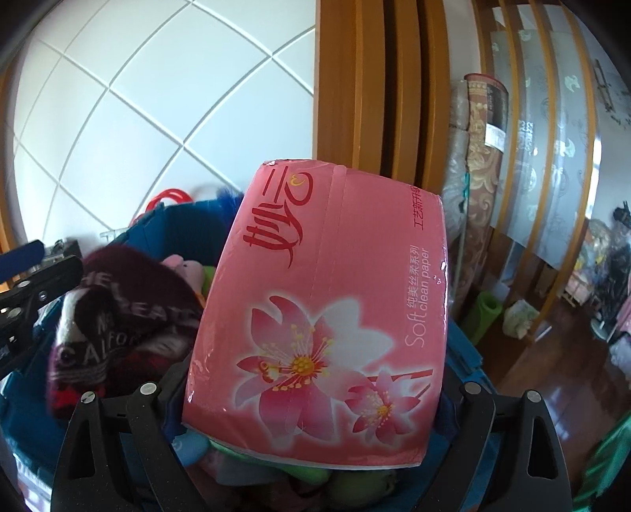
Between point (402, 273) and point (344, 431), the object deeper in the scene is point (402, 273).
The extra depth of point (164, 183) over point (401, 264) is 58 cm.
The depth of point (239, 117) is 63 cm.
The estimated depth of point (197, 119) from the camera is 60 cm.
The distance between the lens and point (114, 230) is 67 cm.
